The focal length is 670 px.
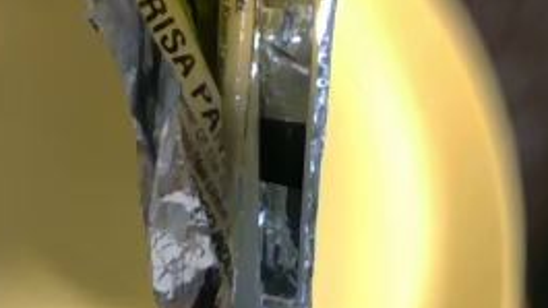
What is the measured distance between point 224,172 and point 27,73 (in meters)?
0.085

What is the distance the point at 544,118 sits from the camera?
0.195 meters

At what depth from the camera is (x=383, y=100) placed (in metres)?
0.168

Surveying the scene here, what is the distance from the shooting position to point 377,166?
17.0 cm

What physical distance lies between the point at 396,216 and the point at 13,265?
0.092m

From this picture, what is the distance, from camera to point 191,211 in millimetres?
90

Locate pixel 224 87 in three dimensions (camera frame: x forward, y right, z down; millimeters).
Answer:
(89, -7, -9)

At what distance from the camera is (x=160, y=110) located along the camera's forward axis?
91mm

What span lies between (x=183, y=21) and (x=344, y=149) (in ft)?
0.284

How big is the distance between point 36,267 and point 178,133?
0.259 feet

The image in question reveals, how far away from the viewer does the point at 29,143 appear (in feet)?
0.500

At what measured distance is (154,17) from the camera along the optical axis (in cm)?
8.9

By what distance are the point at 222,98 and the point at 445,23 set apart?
90 millimetres

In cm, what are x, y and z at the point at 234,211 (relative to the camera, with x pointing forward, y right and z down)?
(8.9, -0.5, 0.8)

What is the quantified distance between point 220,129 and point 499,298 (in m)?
0.100

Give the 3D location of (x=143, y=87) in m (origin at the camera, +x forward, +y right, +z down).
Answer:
(0.091, -0.018, -0.009)

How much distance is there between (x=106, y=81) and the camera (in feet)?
0.521

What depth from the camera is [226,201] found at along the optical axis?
3.51 inches
